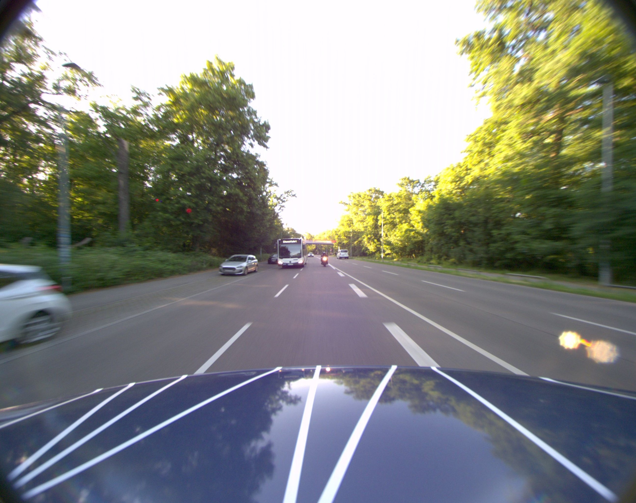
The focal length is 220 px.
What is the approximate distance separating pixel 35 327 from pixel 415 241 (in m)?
32.0

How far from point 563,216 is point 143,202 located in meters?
27.2

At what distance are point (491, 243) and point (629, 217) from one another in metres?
8.05

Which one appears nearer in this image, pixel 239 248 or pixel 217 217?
pixel 217 217

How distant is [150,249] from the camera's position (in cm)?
1596

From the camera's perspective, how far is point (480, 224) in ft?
53.6

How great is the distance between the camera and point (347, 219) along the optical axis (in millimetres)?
78609

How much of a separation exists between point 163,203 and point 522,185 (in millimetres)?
25928

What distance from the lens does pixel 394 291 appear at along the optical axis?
902 centimetres

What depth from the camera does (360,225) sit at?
64635mm

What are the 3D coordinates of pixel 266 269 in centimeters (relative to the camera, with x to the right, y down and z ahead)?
(-547, 154, 2301)

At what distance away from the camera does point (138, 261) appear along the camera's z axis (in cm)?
1243

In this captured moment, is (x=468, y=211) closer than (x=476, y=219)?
No

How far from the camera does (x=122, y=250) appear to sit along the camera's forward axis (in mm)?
14769

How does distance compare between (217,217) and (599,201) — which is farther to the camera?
(217,217)

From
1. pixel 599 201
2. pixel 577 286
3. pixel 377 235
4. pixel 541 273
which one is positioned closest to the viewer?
pixel 599 201

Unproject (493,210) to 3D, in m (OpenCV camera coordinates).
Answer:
(13.13, -3.27, 16.84)

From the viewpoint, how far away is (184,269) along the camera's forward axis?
16.1 metres

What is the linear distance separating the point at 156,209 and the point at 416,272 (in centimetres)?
2046

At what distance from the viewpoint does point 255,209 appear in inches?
902

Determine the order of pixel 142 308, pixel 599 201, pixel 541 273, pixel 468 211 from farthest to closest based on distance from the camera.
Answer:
pixel 468 211 → pixel 541 273 → pixel 599 201 → pixel 142 308

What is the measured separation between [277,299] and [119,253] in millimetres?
10378

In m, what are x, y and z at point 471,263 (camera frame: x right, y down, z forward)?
(12.97, 0.79, 19.04)
